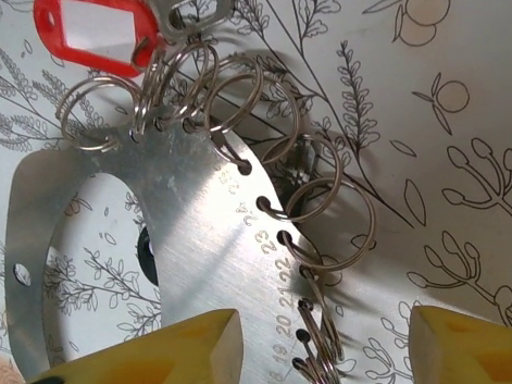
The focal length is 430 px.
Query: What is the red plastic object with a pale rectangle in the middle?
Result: It is a key tag with a blank label.
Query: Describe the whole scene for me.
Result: A curved silver plate with a large cut-out lies on a white surface patterned with dark line drawings of leaves, stems and fruit. Metal rings hang from a row of holes along its edge, and a red plastic tag sits near the top. Two yellow gripper fingers reach in from the bottom.
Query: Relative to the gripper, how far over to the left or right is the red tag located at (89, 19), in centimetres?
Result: 6.8 to the left
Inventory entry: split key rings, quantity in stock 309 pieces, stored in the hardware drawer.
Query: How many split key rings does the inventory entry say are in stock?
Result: 309 pieces
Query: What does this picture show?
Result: A flat metal plate with numbered holes and many metal rings lies on a surface printed with plant drawings, with yellow gripper fingers at the bottom edge.
